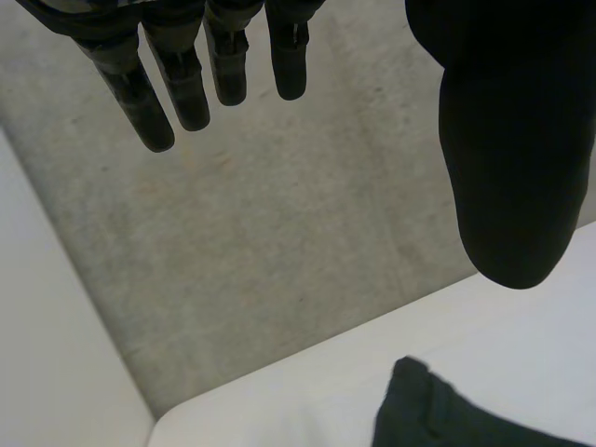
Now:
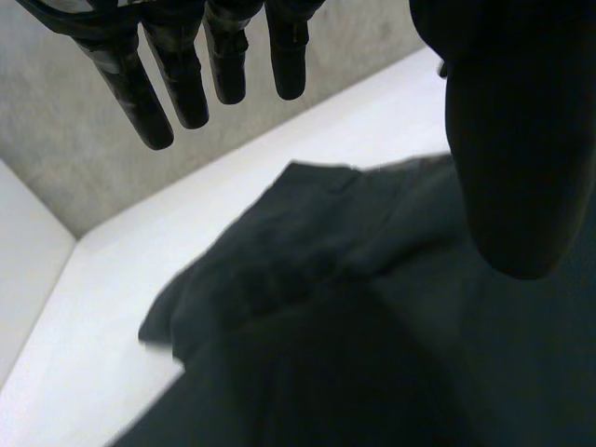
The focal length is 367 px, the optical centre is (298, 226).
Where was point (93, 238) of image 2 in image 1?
[173, 426]
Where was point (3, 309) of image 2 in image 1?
out of view
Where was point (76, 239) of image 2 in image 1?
[155, 420]
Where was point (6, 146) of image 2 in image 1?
[115, 321]
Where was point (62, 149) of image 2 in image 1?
[164, 327]
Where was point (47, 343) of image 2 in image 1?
out of view
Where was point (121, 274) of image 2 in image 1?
out of view
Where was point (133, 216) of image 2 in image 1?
[218, 406]
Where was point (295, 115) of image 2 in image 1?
[394, 308]
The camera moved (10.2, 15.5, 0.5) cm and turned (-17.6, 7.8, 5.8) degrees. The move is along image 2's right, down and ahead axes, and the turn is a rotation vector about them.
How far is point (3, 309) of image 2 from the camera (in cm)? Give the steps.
In image 1: out of view, so can't triangulate
Depth by eye ≈ 47.9 cm
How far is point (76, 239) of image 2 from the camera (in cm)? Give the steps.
In image 1: (155, 420)
Lens distortion: small
Without the rotation = (155, 420) rotated by (17.6, -7.8, -5.8) degrees = (128, 314)
Shift in y = 314 - 239 = 75 px
Pixels from centre = 314 - 226 = 88 px
Depth = (focal length * move down - pixels from centre * move ahead) / shift = (367 * 15.5 - 88 * 0.5) / 75 = (5688.5 - 44) / 75 = 5644.5 / 75 = 75.3 cm
